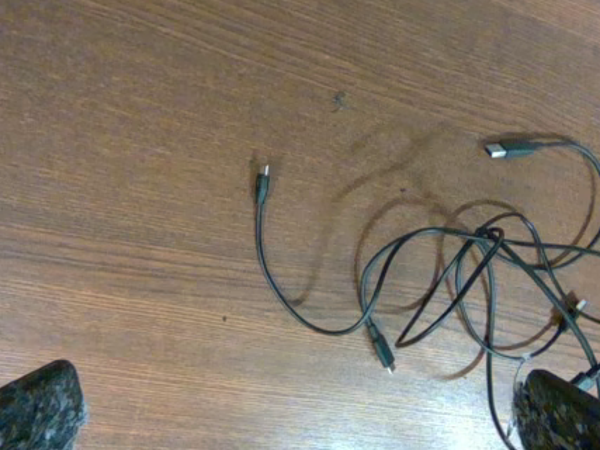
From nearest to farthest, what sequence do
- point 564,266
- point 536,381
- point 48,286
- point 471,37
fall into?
point 536,381 → point 48,286 → point 471,37 → point 564,266

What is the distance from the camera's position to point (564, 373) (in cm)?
40.9

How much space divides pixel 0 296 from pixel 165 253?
0.344 ft

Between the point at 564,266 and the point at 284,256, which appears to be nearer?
the point at 284,256

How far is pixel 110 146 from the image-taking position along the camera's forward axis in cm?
30.4

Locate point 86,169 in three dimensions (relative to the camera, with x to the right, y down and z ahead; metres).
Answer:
(-0.140, -0.036, 0.301)

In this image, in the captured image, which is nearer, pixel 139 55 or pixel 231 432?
pixel 139 55

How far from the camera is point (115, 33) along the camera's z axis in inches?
11.80

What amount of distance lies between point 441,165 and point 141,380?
277 mm

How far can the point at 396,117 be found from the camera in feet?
1.152

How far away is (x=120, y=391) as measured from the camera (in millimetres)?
317

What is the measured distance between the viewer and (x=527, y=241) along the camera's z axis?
1.274 feet

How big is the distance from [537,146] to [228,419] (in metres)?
0.333

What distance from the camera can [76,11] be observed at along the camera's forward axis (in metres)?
0.293

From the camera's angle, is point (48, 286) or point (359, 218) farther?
point (359, 218)

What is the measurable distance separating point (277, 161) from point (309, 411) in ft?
0.633

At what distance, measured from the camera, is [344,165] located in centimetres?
34.4

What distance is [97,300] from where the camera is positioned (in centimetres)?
30.9

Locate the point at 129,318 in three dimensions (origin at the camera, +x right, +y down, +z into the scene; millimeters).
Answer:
(-116, 64, 315)

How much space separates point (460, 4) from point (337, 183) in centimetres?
17.4

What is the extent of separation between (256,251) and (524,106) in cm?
25.4

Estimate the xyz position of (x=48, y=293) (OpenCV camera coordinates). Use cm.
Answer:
(-16.5, 4.5, 30.1)

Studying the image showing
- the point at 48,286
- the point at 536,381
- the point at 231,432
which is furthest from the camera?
the point at 231,432
